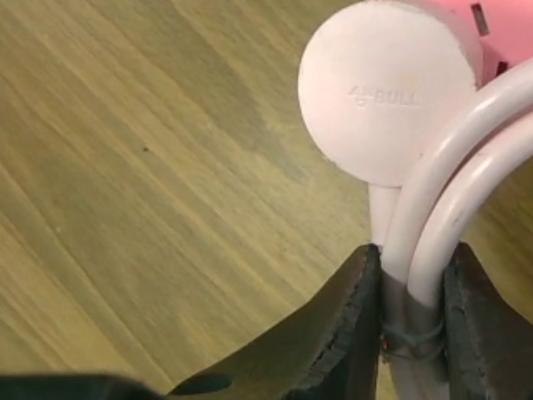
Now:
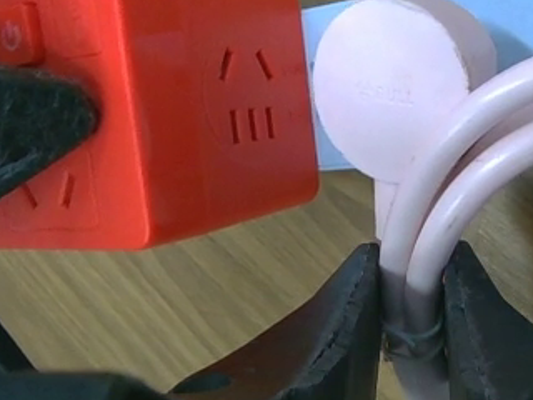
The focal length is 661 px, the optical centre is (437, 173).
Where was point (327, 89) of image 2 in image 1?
moved
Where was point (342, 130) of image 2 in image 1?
moved
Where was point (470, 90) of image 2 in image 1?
moved
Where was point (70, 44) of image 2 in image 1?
out of view
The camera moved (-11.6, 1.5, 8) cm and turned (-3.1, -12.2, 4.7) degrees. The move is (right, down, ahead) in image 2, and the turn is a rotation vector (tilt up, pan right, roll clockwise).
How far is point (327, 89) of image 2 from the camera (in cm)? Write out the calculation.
Match in image 1: it moved, so can't triangulate
Depth by eye ≈ 13.0 cm
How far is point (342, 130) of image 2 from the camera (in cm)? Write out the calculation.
Match in image 1: it moved, so can't triangulate
Depth by eye ≈ 13.1 cm
